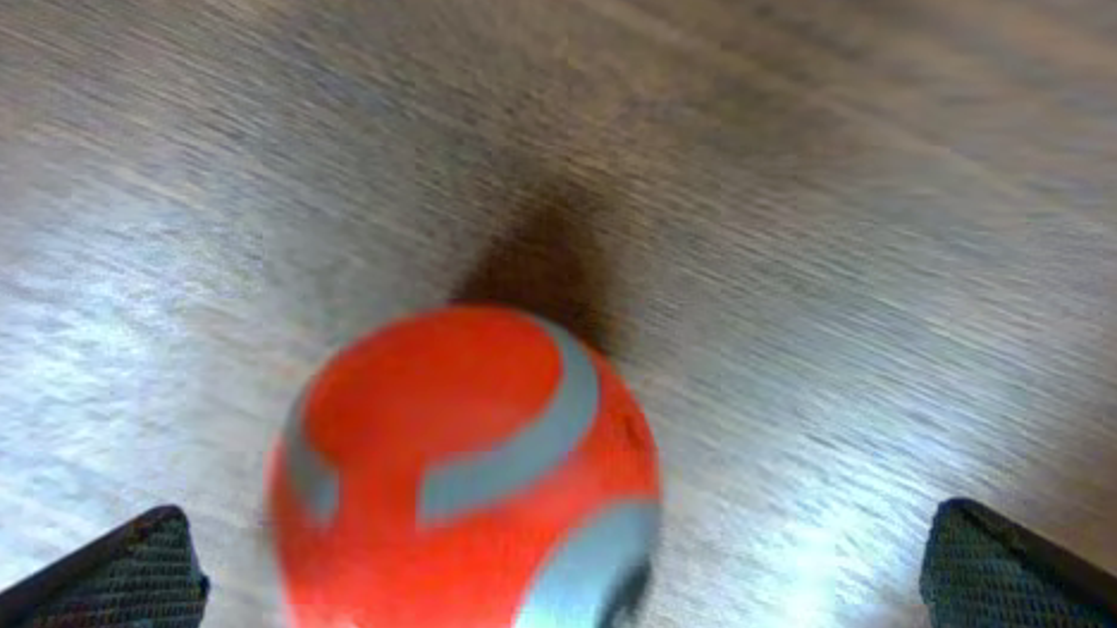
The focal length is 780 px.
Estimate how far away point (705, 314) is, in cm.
13.4
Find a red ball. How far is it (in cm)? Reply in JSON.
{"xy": [464, 462], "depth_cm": 9.3}
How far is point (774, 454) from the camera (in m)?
0.142
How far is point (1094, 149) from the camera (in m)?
0.114
